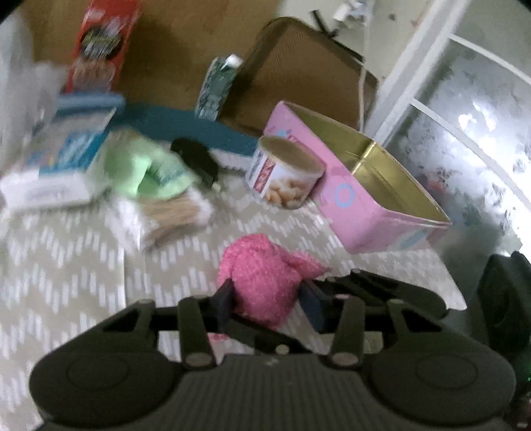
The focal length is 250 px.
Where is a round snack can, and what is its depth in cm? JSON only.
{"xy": [285, 172], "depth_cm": 25.8}
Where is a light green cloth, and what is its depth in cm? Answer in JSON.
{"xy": [146, 169], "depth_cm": 17.5}
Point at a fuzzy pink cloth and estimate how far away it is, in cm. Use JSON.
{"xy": [262, 275], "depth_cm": 13.3}
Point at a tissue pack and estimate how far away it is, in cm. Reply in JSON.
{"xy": [66, 156], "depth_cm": 12.8}
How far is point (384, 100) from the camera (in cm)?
59.6
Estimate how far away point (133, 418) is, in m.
0.034
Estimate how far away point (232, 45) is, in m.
0.384
